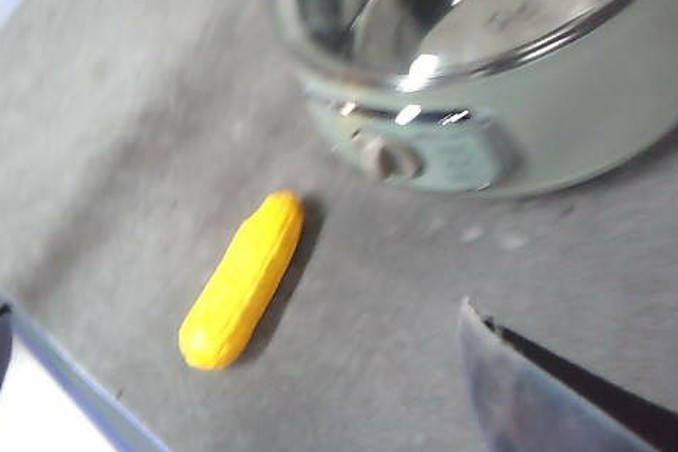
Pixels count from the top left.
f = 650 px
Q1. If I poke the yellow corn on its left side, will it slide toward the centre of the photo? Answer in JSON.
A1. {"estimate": "yes"}

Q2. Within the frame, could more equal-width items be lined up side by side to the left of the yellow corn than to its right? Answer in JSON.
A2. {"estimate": "no"}

